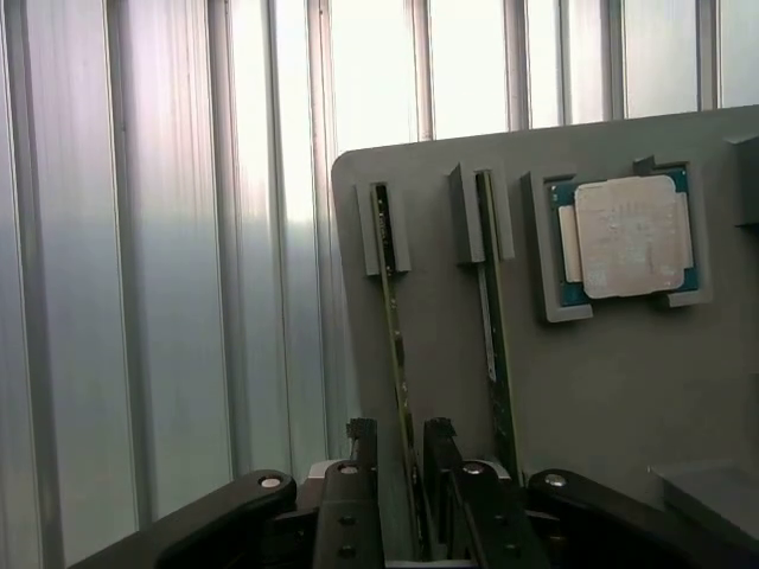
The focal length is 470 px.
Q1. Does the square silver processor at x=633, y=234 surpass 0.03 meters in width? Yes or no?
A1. yes

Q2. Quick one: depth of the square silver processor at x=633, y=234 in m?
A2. 0.171 meters

